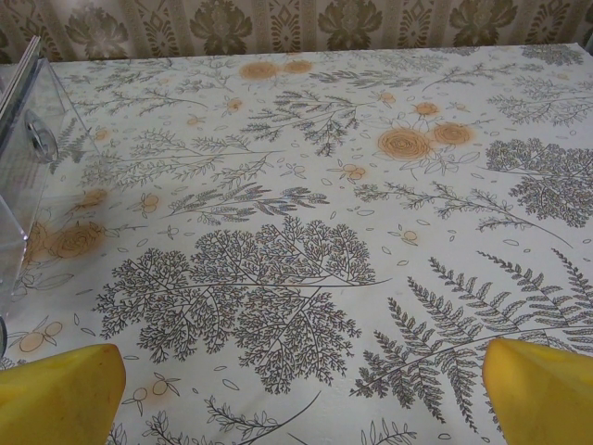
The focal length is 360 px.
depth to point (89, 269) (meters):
0.215
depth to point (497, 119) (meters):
0.299
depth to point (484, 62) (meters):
0.366
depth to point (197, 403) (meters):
0.162
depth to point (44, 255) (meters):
0.223
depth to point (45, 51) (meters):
0.417
